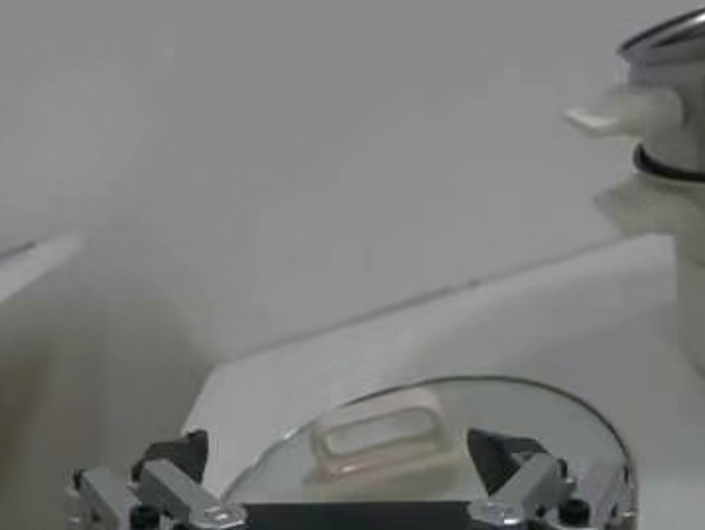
Can u tell how long the handle seen at (635, 111) is
Answer: The estimated length of the handle seen at (635, 111) is 0.069 meters.
depth of the handle seen at (635, 111)
Answer: From where the picture was taken, the handle seen at (635, 111) is about 0.353 meters away.
